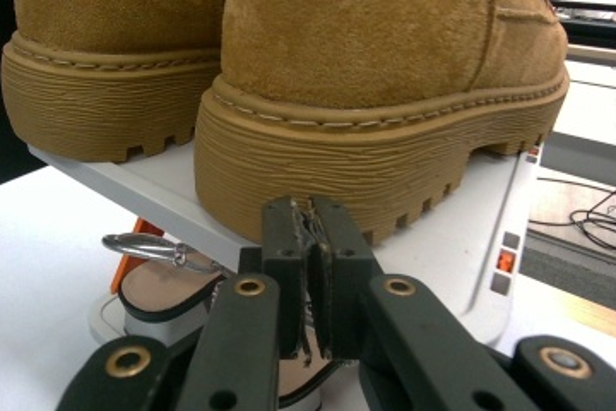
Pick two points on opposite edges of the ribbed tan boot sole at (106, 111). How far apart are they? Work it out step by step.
Actual size ≈ 4.5 cm
Edge pixels: (102, 160), (111, 56)
Size in the image = √((111 - 102)² + (160 - 56)²) = 104 px
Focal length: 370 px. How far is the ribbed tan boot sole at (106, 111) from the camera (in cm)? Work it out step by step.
Distance = focal length × actual size / size in the image = 370 × 4.5 / 104 = 16.0 cm
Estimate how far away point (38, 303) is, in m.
0.311
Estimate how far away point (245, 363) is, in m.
0.052
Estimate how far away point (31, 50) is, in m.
0.152
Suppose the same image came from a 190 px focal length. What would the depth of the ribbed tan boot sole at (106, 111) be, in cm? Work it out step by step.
Distance = focal length × actual size / size in the image = 190 × 4.5 / 104 = 8.2 cm
